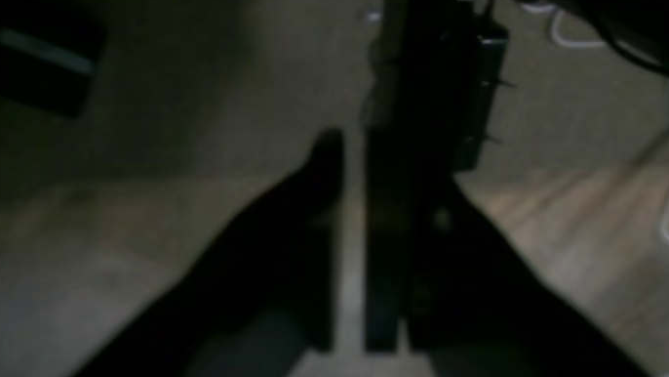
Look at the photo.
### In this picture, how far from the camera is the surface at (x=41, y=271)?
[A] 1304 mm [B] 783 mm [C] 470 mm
B

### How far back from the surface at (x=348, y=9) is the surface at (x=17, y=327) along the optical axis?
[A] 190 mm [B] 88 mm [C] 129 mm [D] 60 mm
A

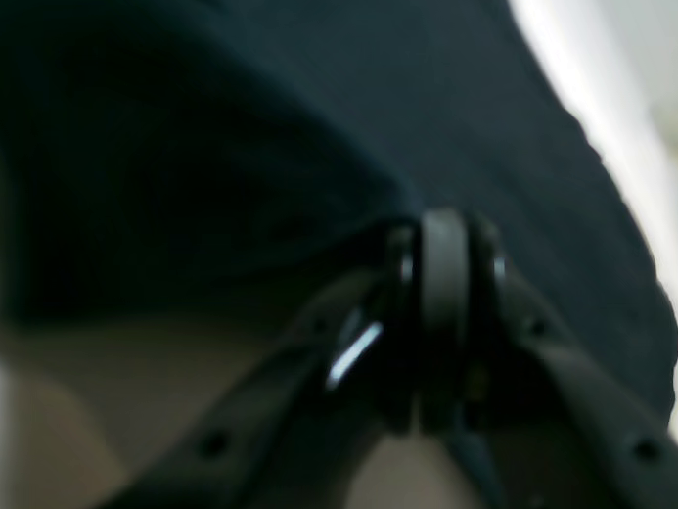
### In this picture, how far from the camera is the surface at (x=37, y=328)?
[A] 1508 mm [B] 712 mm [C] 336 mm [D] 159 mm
D

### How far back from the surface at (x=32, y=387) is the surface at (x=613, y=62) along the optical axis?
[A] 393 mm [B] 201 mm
A

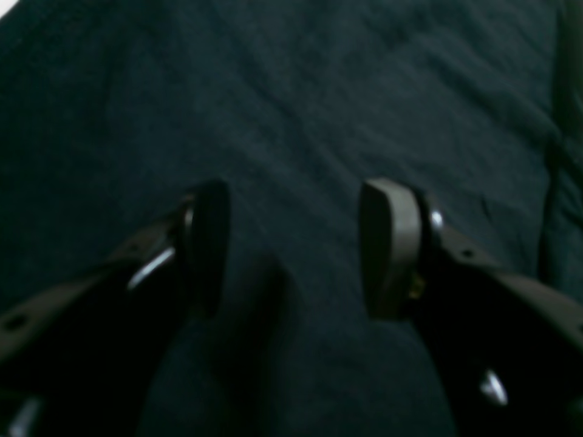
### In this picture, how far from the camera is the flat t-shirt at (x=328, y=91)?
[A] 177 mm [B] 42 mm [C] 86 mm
A

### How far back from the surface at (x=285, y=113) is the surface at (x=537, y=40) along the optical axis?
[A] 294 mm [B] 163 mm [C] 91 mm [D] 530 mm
C

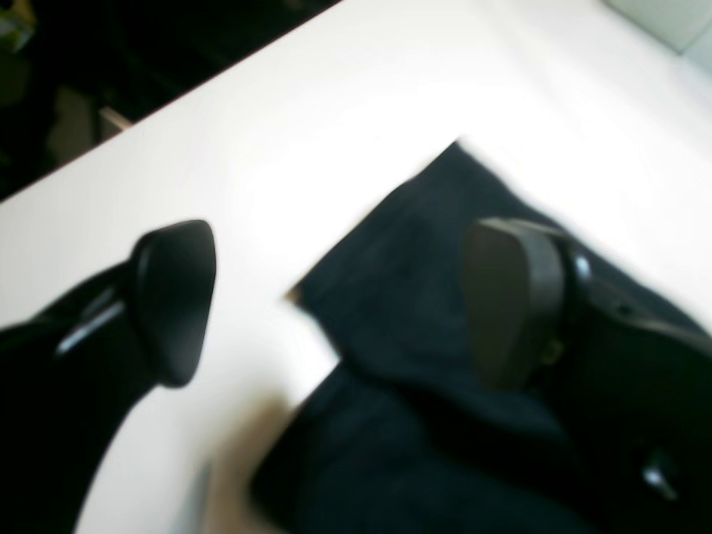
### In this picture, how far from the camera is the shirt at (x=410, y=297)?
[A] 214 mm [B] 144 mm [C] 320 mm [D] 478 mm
A

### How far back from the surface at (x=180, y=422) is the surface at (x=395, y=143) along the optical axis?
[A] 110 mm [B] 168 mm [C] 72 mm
A

